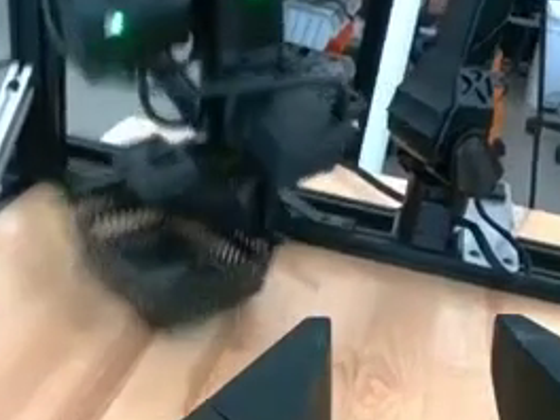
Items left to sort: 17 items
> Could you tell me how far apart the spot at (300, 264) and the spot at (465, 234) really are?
The actual distance between the spot at (300, 264) and the spot at (465, 234) is close to 14.7 cm.
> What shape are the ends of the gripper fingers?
Angular and tapered.
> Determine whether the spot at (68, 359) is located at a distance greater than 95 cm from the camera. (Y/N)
N
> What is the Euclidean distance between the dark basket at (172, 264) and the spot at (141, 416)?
The distance from the dark basket at (172, 264) to the spot at (141, 416) is 11.4 cm.
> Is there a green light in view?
Yes, at the upper left.
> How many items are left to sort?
There are 17 items left to sort.
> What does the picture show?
Black robotic equipment and a blurry dark mesh-like object are over a light wooden surface, with two dark gripper fingers at the bottom edge.
